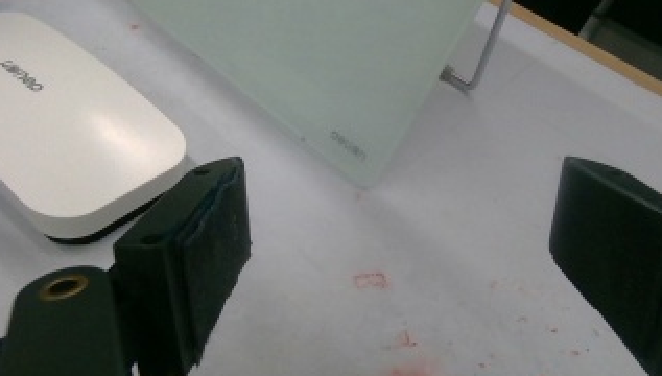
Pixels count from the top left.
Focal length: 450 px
depth reading for pixel 90,69: 8.0 inches
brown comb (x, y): Brown comb not found
pixel 351,329–pixel 600,17 distance: 66.8 inches
